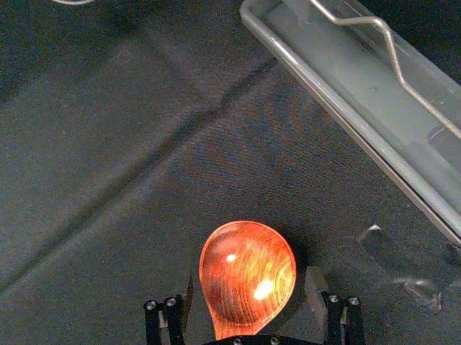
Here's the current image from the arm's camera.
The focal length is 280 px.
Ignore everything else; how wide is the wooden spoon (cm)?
approx. 6.2 cm
